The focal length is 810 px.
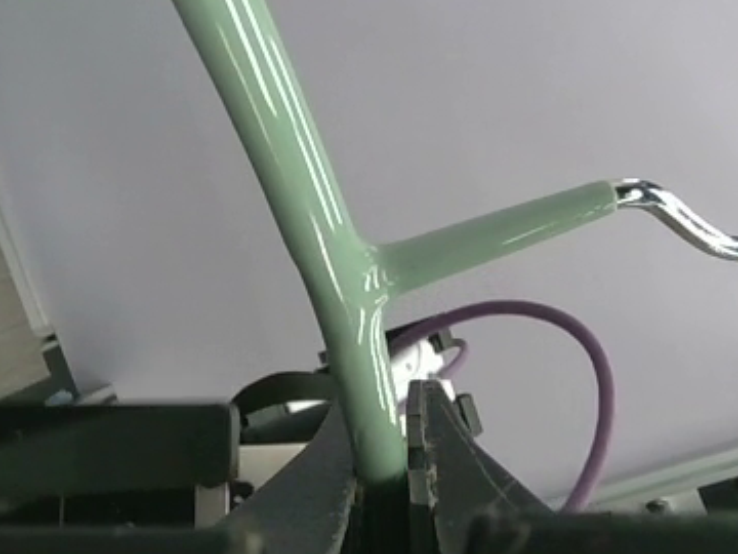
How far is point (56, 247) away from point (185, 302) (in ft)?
0.56

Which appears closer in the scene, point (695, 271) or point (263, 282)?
point (695, 271)

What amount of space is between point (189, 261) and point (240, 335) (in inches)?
4.10

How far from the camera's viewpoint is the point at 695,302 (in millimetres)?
862

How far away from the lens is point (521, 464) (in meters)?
0.91

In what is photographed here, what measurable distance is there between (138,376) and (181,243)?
0.561 ft

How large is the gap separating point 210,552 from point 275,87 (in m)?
0.06

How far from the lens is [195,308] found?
37.54 inches

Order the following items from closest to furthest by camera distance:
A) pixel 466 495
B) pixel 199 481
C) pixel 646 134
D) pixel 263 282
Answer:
pixel 466 495 < pixel 199 481 < pixel 646 134 < pixel 263 282

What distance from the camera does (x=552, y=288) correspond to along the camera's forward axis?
2.903ft

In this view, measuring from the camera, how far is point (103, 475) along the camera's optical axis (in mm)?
207

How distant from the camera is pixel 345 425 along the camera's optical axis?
0.347ft

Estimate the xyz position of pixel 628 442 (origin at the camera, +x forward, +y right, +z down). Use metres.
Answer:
(0.893, 0.293, 0.186)

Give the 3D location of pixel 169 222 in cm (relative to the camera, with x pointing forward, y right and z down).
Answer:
(94.6, -23.0, -6.3)

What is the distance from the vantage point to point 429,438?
0.10 meters

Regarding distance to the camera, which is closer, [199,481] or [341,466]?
[341,466]

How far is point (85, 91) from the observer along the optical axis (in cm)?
94.1

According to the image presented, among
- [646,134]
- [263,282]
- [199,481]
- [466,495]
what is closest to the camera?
[466,495]

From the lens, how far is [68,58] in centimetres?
94.0

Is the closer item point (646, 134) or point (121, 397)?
point (646, 134)

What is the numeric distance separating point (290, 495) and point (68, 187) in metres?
0.95

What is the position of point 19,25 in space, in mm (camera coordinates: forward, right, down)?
(944, -402, -290)

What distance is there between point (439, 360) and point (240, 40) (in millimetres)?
494
